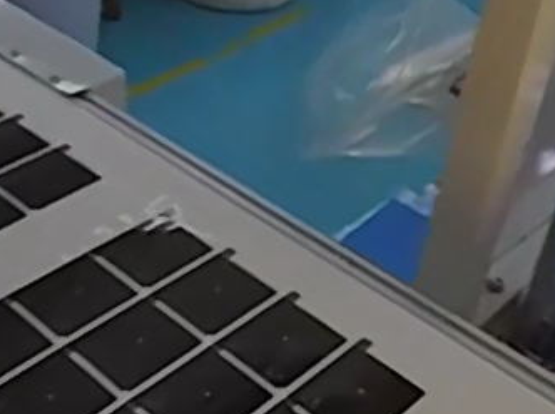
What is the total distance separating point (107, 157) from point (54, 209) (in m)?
0.069

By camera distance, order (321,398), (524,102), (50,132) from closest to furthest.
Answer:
(321,398) → (524,102) → (50,132)

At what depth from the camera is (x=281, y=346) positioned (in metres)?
0.618

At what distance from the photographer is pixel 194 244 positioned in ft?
2.269

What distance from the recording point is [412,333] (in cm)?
63.3

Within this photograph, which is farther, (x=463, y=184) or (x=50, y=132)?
(x=50, y=132)

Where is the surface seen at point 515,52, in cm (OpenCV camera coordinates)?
(14.7, -9.5, 62.7)

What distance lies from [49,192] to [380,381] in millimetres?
295

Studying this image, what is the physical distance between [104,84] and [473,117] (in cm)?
34.3

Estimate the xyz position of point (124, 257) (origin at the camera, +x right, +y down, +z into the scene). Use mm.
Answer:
(-106, 35, 670)

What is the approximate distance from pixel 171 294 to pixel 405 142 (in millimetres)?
260

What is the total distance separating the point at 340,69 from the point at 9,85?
0.942 feet

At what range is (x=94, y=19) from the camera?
219.3 centimetres

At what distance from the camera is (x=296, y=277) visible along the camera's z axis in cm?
66.7

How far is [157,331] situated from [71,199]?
160 mm

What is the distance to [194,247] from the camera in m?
0.689

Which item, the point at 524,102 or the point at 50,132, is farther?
the point at 50,132

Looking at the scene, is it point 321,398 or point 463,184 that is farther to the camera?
point 463,184

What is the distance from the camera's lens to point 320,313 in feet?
2.121

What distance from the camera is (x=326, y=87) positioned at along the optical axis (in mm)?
792

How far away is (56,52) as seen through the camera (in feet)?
2.878

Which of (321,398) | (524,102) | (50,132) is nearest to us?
(321,398)

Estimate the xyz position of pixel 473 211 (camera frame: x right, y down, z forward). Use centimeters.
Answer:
(13.9, 0.4, 70.8)
